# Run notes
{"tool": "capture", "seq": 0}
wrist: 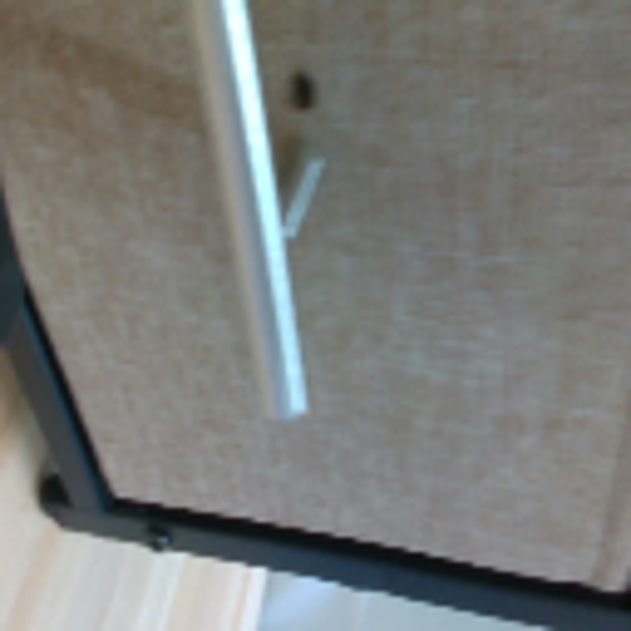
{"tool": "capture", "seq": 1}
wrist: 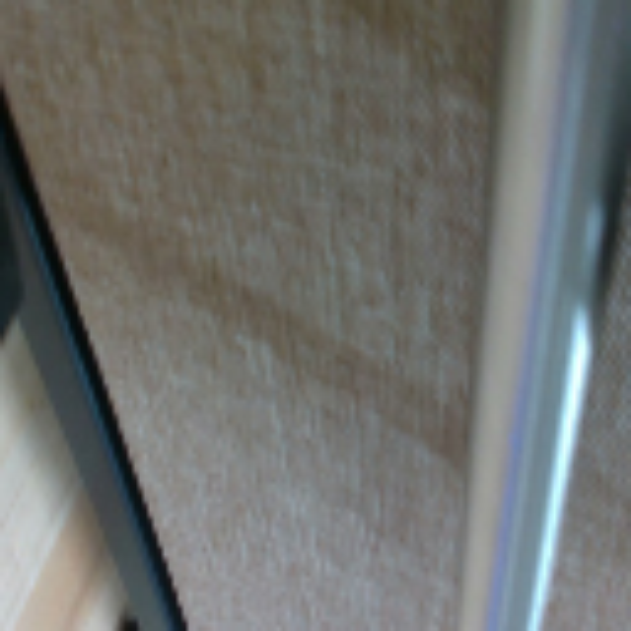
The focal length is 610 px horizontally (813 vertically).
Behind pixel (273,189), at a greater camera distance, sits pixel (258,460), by 1.5 inches.
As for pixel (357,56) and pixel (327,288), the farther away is pixel (327,288).
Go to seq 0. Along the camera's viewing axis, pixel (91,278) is 7.1 inches out.
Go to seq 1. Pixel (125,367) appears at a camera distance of 5.2 inches.
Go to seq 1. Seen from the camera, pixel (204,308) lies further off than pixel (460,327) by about 0.8 inches.
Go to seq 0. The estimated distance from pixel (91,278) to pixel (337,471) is 3.5 inches.
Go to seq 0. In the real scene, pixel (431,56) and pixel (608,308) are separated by 2.5 inches, point to point.
